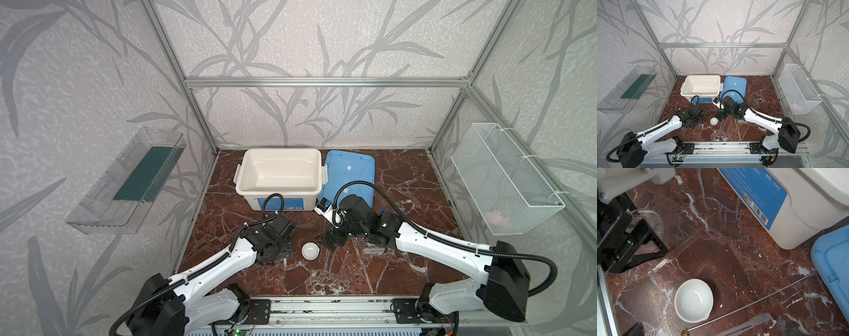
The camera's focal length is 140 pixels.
The straight-line distance between the gripper tips and the thin rod seen at (755, 302) is 0.165 m.
